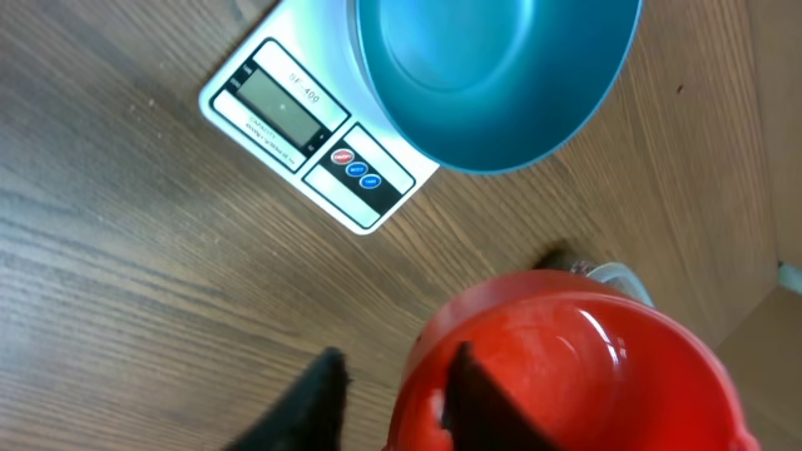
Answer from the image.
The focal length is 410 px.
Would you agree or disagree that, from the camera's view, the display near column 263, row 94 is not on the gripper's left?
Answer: Disagree
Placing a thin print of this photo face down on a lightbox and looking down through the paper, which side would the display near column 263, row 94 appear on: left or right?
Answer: Right
